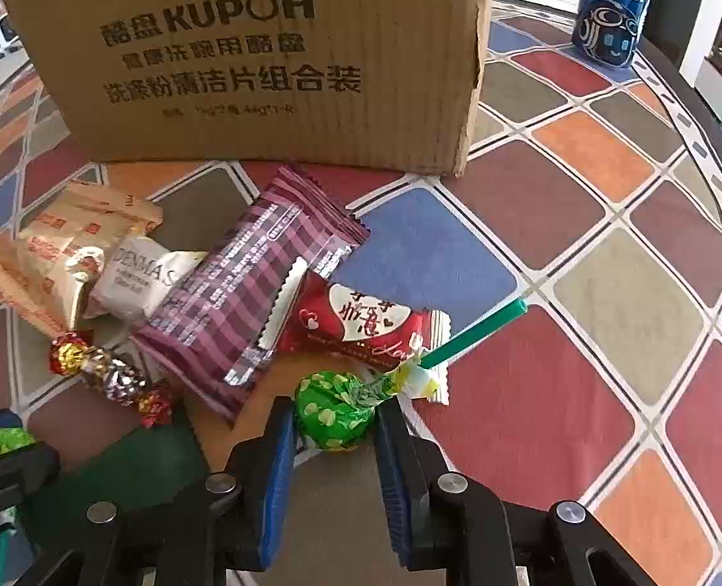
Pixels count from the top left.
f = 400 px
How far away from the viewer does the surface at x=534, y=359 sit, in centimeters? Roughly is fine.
I'd say 14 cm.
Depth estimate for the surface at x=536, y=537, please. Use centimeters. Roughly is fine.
The depth is 6 cm.
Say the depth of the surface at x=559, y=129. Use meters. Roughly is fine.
I'd estimate 0.21 m.
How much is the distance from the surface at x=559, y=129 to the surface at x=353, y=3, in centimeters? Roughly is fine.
approx 16 cm
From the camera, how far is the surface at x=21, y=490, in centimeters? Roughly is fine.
The surface at x=21, y=490 sits about 9 cm away.
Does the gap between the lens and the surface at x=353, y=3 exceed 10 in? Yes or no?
no
